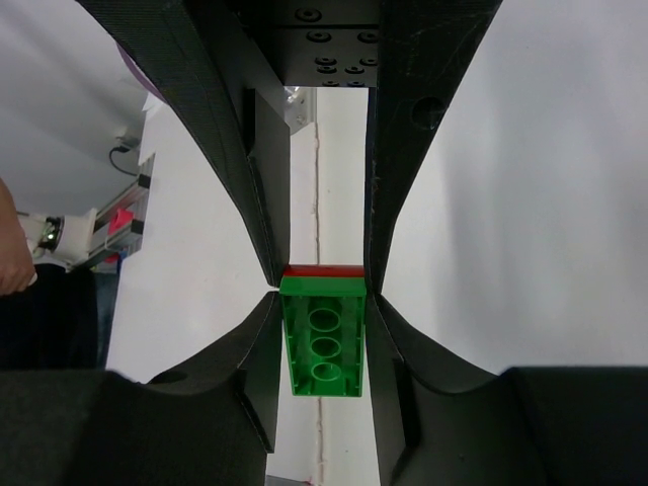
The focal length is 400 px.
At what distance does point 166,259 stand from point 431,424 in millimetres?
738

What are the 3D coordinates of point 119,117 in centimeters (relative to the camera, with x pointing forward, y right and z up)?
(122.9, -65.8, 40.4)

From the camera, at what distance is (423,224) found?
14.27 inches

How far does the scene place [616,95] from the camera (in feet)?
0.91

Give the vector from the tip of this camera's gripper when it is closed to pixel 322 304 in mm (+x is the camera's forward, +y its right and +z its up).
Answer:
(1, -1, 0)

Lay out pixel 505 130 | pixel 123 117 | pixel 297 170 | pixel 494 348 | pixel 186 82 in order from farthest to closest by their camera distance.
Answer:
pixel 123 117 → pixel 297 170 → pixel 505 130 → pixel 494 348 → pixel 186 82

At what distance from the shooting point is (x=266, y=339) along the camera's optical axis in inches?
4.16

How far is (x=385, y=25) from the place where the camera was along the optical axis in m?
0.08

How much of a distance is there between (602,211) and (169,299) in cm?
62.4

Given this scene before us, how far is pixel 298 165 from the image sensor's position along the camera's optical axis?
51.0 centimetres

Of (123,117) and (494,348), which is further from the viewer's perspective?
(123,117)

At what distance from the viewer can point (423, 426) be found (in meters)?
0.06

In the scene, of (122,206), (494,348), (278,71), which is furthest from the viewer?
(122,206)

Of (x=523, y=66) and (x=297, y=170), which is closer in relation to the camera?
(x=523, y=66)

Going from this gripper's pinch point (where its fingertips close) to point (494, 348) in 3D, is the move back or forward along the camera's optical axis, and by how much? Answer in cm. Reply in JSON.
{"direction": "forward", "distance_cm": 14.5}

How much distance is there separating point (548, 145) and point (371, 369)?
0.26 m

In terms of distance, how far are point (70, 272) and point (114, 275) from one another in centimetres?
12.2

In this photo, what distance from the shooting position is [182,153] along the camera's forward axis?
78.6 centimetres

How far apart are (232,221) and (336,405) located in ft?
1.05

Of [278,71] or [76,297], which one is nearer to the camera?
[278,71]

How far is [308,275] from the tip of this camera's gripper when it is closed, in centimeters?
1.3

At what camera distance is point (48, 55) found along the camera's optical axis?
3.375 ft

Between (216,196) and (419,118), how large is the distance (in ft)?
1.92

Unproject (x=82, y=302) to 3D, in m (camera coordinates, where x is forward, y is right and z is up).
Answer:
(0.948, -0.598, -0.131)

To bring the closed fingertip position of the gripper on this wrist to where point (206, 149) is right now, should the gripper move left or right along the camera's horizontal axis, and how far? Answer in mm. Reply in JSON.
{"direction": "left", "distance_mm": 32}

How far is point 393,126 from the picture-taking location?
3.93 inches

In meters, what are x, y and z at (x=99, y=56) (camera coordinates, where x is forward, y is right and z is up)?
(1.042, -0.613, 0.507)
